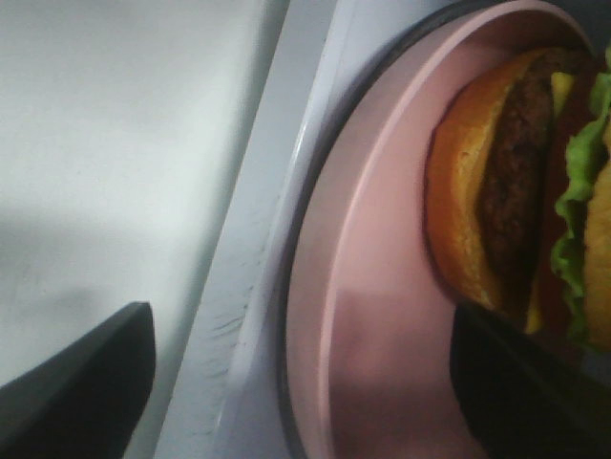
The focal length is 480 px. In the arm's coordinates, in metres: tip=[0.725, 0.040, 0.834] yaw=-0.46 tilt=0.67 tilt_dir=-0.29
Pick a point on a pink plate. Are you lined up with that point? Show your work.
Pink plate: at (369, 317)
Going straight down, the gripper lands at: (306, 335)
Error right in the image ≈ 0.051 m
Error up in the image ≈ -0.022 m (measured in the arm's xy plane; from this camera angle, the point appears above the landing spot)
Image right, in the arm's axes = (cos(yaw), sin(yaw)) = (cos(-0.46), sin(-0.46)) = (0.896, -0.444)
Image up, in the arm's axes = (-sin(yaw), cos(yaw)) = (0.444, 0.896)
Move = error right * image right + error up * image up = 0.051 * (0.896, -0.444) + (-0.022) * (0.444, 0.896) = (0.036, -0.042) m
Target = tip + move = (0.725, 0.040) + (0.036, -0.042) = (0.761, -0.002) m
Distance to move = sqrt(0.036^2 + (-0.042)^2) = 0.055 m
Lined up (within 0.02 m)? 0.055 >= 0.02, so no
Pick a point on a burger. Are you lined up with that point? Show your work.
Burger: at (518, 219)
Going straight down, the gripper lands at: (306, 335)
Error right in the image ≈ 0.077 m
Error up in the image ≈ 0.021 m
Image right, in the arm's axes = (cos(yaw), sin(yaw)) = (cos(-0.46), sin(-0.46)) = (0.896, -0.444)
Image up, in the arm's axes = (-sin(yaw), cos(yaw)) = (0.444, 0.896)
Move = error right * image right + error up * image up = 0.077 * (0.896, -0.444) + 0.021 * (0.444, 0.896) = (0.078, -0.015) m
Target = tip + move = (0.725, 0.040) + (0.078, -0.015) = (0.803, 0.025) m
Distance to move = sqrt(0.078^2 + (-0.015)^2) = 0.079 m
Lined up (within 0.02 m)? 0.079 >= 0.02, so no
